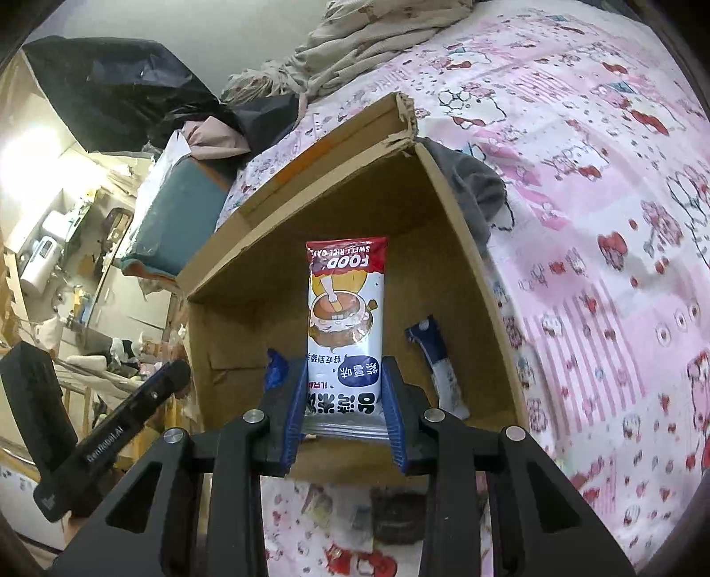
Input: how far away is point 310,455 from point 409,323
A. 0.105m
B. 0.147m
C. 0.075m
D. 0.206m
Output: B. 0.147m
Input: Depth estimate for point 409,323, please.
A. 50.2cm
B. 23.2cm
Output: B. 23.2cm
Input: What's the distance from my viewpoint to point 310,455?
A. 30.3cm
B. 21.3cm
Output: B. 21.3cm
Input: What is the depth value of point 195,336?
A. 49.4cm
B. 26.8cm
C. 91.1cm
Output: B. 26.8cm
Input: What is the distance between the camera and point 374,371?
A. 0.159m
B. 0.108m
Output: B. 0.108m
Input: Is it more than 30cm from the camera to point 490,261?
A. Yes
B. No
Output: B. No
